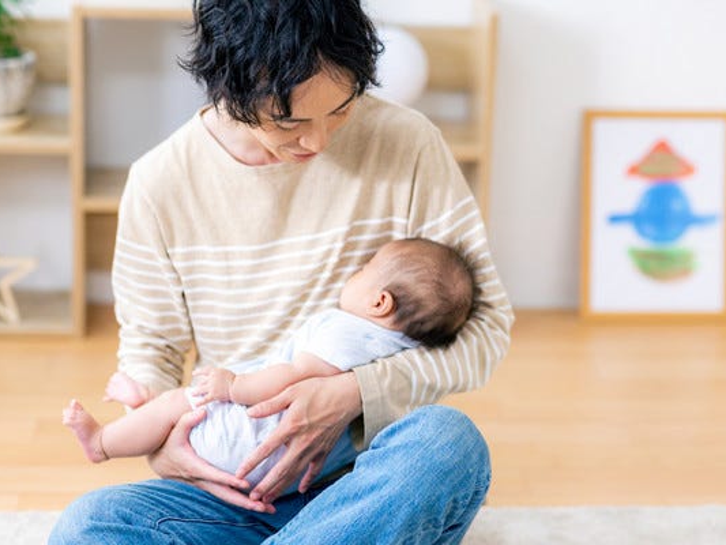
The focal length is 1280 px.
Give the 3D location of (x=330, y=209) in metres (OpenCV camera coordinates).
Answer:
(-0.05, -0.09, 1.83)

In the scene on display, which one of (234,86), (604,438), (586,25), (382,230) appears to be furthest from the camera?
(586,25)

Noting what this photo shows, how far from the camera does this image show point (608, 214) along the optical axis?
3.41 metres

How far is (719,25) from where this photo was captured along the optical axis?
10.9 ft

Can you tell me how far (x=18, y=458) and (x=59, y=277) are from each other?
0.90 meters

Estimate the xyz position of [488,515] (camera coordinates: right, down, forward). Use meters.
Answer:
(0.23, 0.45, 2.35)

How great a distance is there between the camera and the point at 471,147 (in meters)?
3.13

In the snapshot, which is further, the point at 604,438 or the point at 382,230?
the point at 604,438

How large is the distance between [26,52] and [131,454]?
162cm

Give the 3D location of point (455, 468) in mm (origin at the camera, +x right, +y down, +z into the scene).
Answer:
(116, 245, 1599)

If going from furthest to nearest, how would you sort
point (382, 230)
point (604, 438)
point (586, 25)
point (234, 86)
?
point (586, 25)
point (604, 438)
point (382, 230)
point (234, 86)

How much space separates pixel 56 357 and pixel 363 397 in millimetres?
1544

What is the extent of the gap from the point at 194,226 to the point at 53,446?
0.98m

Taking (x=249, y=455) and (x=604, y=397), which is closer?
(x=249, y=455)

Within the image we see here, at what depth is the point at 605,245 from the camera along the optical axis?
3.42 metres

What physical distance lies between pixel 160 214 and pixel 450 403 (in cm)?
123

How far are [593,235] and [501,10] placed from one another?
2.12 feet

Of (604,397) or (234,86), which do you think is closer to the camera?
(234,86)

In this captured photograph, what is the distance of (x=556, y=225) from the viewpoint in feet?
11.3

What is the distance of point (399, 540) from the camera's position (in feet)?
5.17

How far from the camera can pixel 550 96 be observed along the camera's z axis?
3.34 m

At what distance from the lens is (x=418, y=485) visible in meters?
1.57

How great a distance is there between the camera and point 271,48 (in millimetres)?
1514
